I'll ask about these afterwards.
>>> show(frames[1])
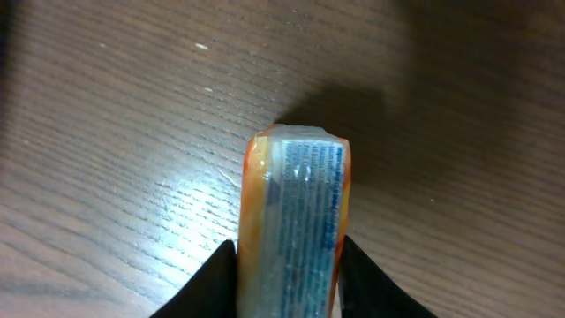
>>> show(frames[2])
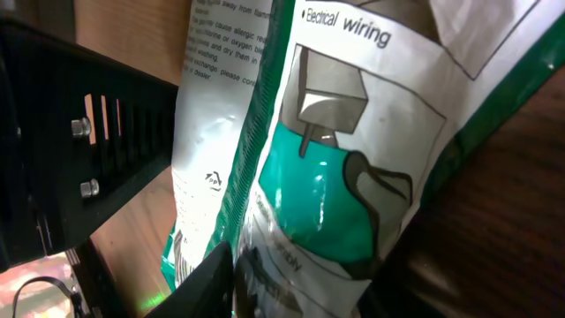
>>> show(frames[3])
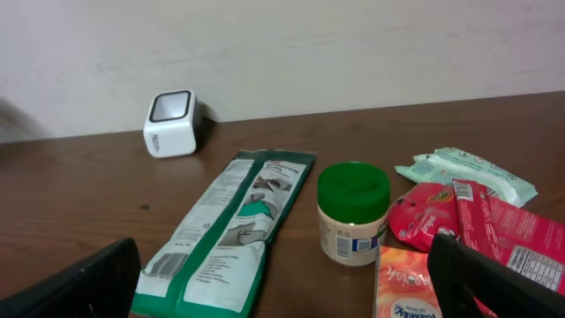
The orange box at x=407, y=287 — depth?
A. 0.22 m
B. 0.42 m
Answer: A. 0.22 m
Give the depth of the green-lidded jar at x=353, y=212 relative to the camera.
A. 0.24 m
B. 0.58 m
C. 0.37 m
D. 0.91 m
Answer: A. 0.24 m
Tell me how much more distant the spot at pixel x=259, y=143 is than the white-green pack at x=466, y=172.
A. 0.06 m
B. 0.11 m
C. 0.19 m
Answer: C. 0.19 m
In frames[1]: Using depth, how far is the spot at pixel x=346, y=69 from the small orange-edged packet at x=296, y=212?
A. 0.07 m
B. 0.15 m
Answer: A. 0.07 m
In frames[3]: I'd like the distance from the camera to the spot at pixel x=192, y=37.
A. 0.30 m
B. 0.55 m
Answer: B. 0.55 m
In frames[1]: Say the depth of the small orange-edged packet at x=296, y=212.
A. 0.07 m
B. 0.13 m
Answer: A. 0.07 m
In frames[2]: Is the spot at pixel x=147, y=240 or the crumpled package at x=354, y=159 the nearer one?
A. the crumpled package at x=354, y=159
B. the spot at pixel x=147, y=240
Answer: A. the crumpled package at x=354, y=159
